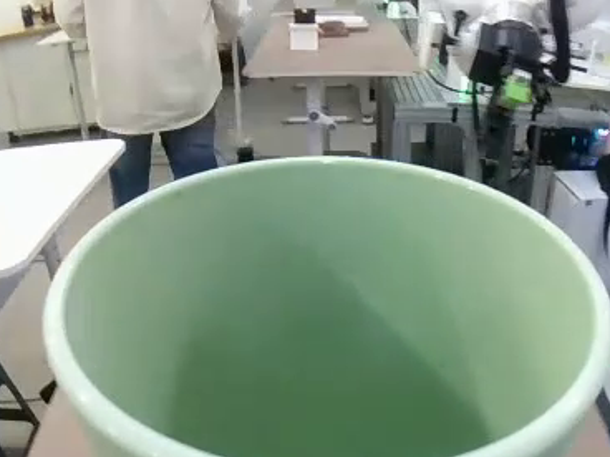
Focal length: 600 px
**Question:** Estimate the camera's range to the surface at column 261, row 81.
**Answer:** 465.2 cm.

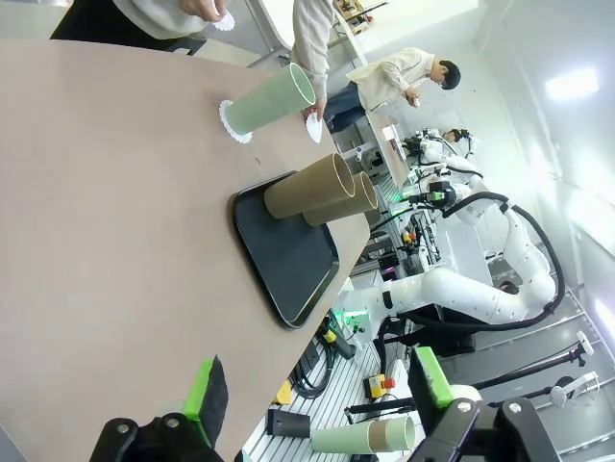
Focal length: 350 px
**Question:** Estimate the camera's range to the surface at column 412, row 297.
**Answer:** 104.6 cm.

